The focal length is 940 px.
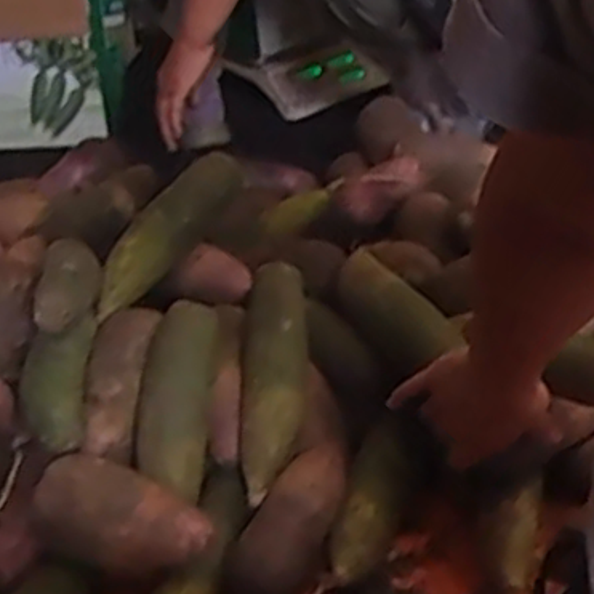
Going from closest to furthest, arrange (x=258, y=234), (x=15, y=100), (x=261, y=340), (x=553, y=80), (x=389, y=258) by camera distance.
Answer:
(x=553, y=80) → (x=261, y=340) → (x=389, y=258) → (x=258, y=234) → (x=15, y=100)

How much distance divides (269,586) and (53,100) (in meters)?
1.194

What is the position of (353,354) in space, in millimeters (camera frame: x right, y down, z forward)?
(51, 53, 857)

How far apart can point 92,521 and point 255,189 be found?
2.225 feet

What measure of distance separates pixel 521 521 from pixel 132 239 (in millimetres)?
435

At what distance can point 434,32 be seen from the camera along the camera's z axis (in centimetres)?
112.7

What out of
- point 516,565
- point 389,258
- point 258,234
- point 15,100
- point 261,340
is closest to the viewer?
point 516,565

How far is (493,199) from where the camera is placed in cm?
47.1

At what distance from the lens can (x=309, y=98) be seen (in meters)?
1.687

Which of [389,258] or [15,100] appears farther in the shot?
[15,100]

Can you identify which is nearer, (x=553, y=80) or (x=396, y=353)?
(x=553, y=80)

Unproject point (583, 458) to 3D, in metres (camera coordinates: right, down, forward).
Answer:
(0.243, 0.138, 0.808)

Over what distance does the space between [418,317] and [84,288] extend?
301mm

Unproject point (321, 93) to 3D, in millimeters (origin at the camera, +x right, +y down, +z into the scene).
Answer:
(42, -363, 1693)

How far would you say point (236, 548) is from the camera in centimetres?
75.8

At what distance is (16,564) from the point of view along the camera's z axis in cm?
76.2

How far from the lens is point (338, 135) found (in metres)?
1.687

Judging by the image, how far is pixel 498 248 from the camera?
48.9 cm

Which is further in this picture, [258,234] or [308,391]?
[258,234]

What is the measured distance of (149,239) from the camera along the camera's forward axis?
2.945 feet

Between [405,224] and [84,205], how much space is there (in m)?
0.364

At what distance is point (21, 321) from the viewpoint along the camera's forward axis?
858mm

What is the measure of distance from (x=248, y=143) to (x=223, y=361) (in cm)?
83.1
